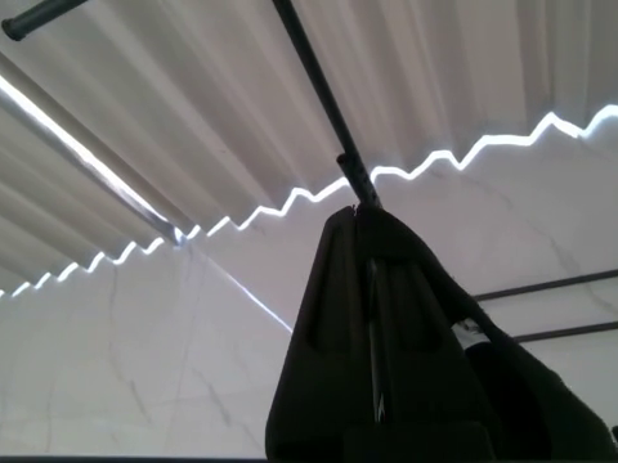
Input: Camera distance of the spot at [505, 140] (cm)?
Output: 149 centimetres
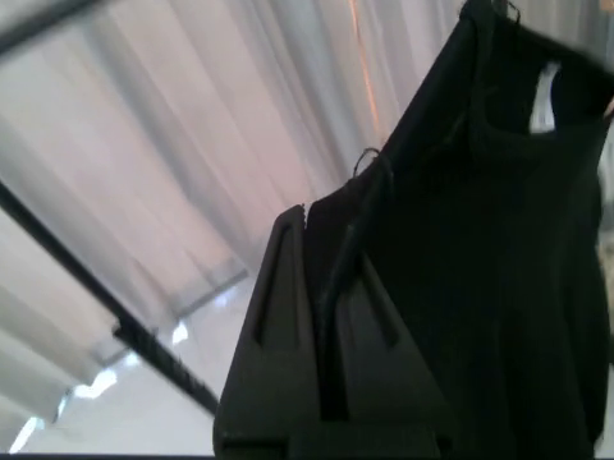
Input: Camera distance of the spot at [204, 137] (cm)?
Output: 111 centimetres
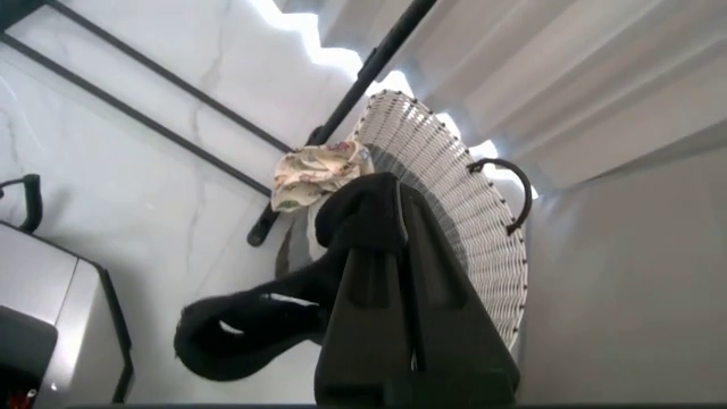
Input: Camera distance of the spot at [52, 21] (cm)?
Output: 84 centimetres
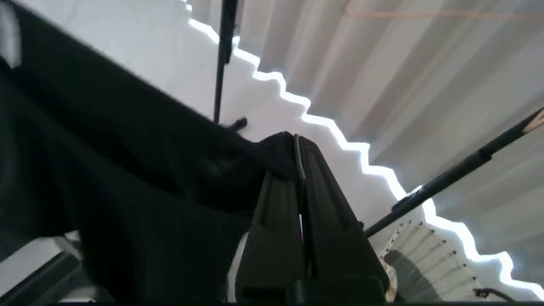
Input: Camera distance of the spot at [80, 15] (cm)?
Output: 150 centimetres
